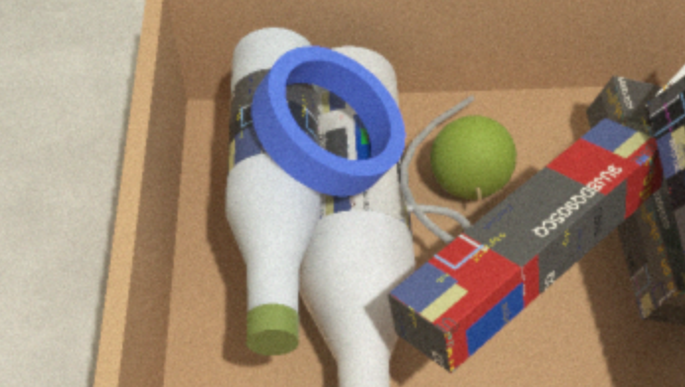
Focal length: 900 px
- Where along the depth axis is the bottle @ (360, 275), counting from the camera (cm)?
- 54.6 cm
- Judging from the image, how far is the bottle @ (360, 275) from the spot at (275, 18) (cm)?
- 22.8 cm
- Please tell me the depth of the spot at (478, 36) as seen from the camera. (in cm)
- 69.5 cm
